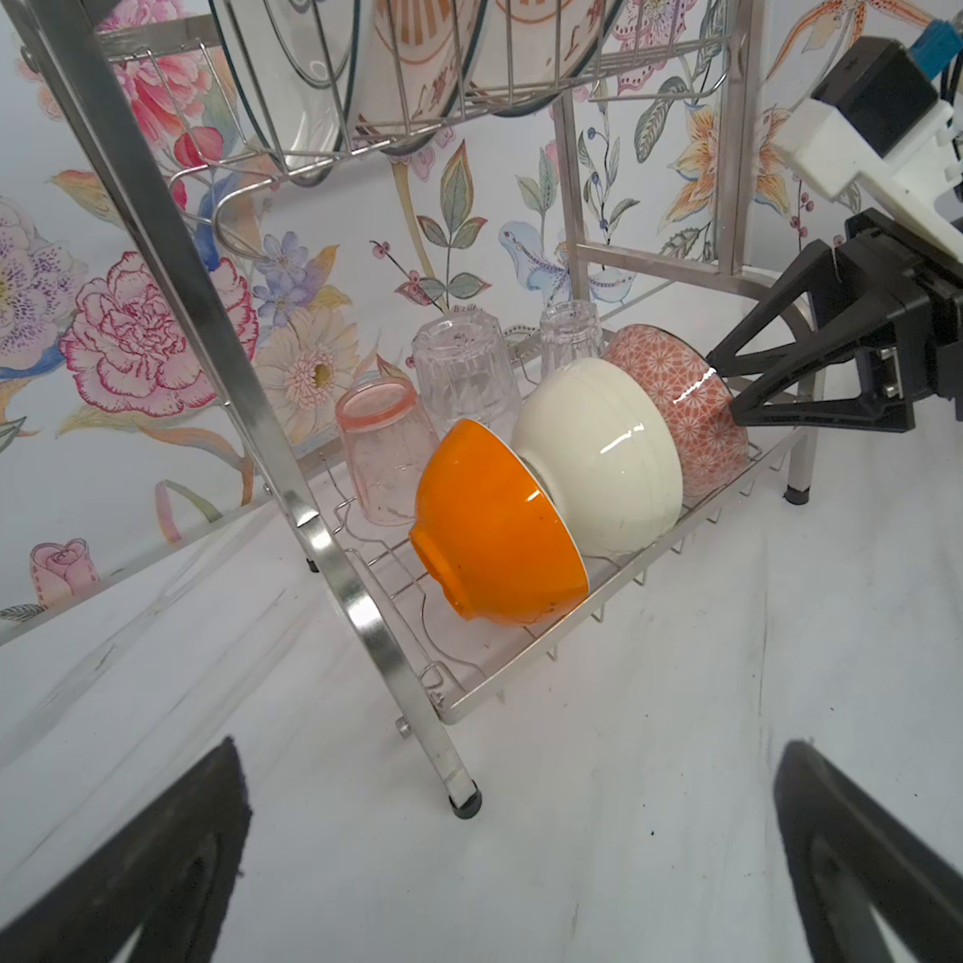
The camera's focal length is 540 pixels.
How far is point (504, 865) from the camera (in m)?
0.264
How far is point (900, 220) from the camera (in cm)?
23.1
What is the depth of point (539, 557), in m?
0.252
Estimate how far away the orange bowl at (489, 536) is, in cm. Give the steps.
Actual size ≈ 9.6 cm
Edges: (434, 453), (545, 619)
Apparent size = √((545 - 434)² + (619 - 453)²) = 200 px
Depth = focal length · actual size / apparent size = 540 · 9.6 / 200 = 25.9 cm
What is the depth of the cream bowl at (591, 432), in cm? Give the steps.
Actual size ≈ 10.2 cm
Edges: (550, 375), (656, 537)
Apparent size = √((656 - 550)² + (537 - 375)²) = 194 px
Depth = focal length · actual size / apparent size = 540 · 10.2 / 194 = 28.4 cm
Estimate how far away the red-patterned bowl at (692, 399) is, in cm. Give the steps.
Actual size ≈ 10.2 cm
Edges: (638, 325), (729, 481)
Apparent size = √((729 - 638)² + (481 - 325)²) = 181 px
Depth = focal length · actual size / apparent size = 540 · 10.2 / 181 = 30.4 cm
